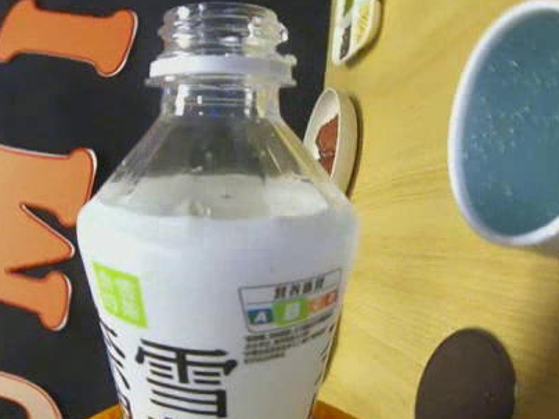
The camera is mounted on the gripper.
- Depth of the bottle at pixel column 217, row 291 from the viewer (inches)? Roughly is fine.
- 3in.
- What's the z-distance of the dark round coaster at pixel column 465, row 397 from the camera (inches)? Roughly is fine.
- The depth is 9in.
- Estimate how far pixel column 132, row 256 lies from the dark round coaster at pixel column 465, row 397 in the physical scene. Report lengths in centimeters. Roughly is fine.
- Somewhere around 24cm.
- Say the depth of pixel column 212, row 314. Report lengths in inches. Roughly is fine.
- 3in, roughly.
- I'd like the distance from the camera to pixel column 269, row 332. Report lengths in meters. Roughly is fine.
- 0.08m, roughly.
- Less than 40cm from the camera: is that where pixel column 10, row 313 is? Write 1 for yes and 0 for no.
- 0
